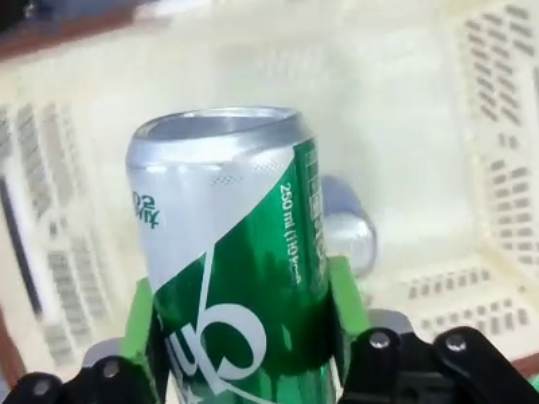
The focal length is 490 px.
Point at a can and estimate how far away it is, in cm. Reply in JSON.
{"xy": [225, 177], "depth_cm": 11.0}
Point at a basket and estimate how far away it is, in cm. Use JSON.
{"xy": [434, 69], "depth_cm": 40.5}
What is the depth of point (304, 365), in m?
0.12
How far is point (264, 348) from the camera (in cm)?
11.6
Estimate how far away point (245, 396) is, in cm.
11.8
